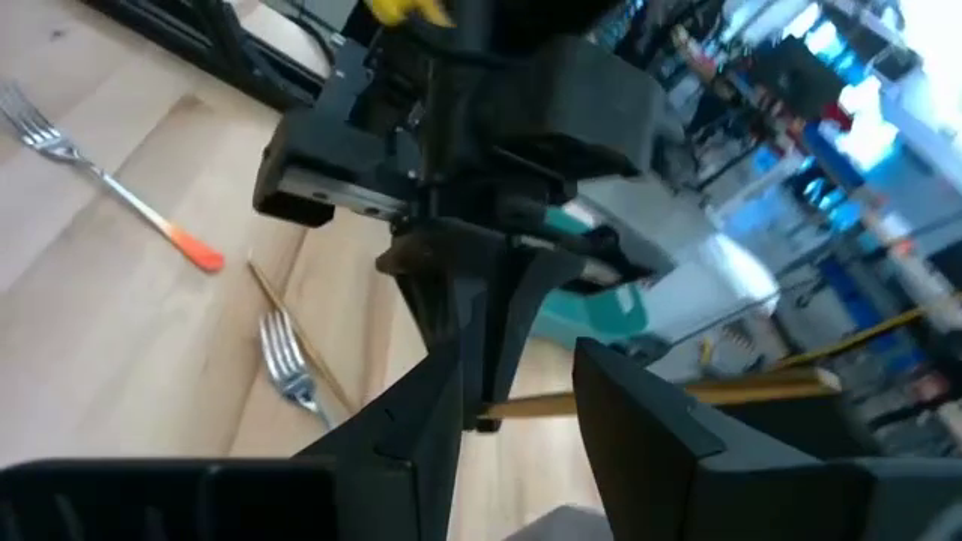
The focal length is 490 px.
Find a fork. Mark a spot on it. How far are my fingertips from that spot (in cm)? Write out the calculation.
Where the fingertips would meet: at (525, 356), depth ≈ 10.9 cm
Fork: at (292, 380), depth ≈ 33.3 cm
Ahead = object depth − fingertip depth = 33.3 − 10.9 = 22.4 cm
Right of the fingertips ≈ -13.8 cm
Down from the fingertips ≈ 5.5 cm
Total distance = √(ahead² + right² + down²) = √(22.4² + (-13.8)² + 5.5²) = 26.9 cm
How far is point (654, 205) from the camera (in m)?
3.718
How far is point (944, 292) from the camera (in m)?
2.396
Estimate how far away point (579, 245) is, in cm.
22.7
